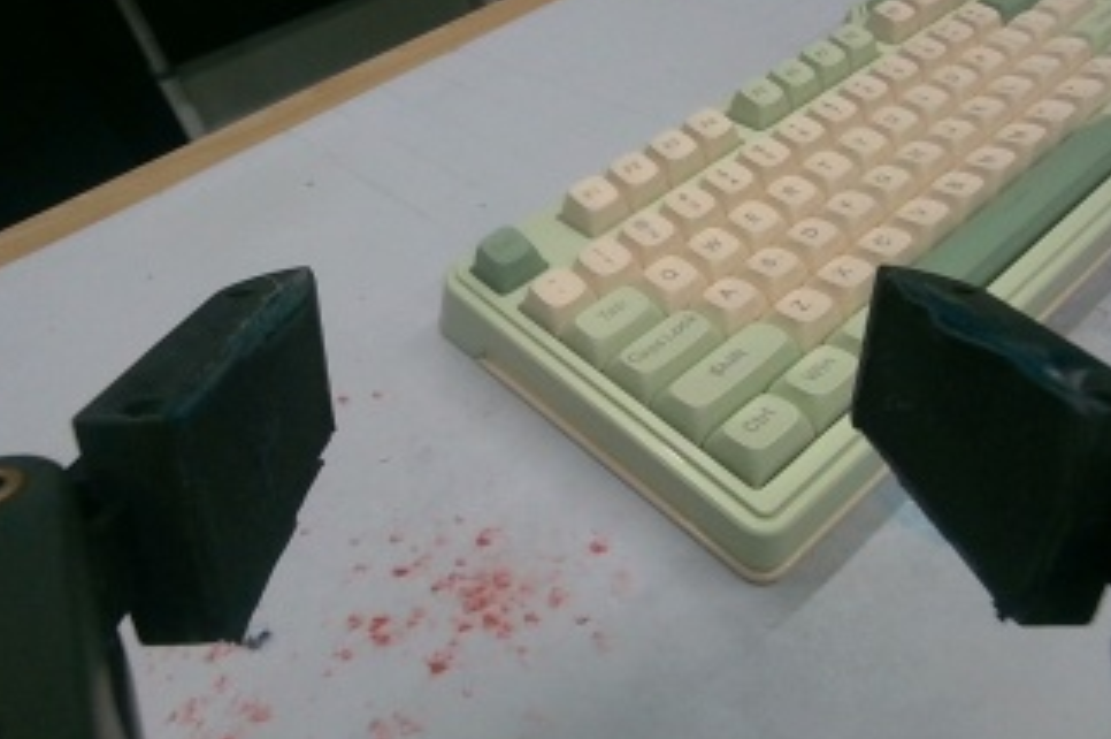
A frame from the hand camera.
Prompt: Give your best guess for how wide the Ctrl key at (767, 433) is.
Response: 0.8 inches

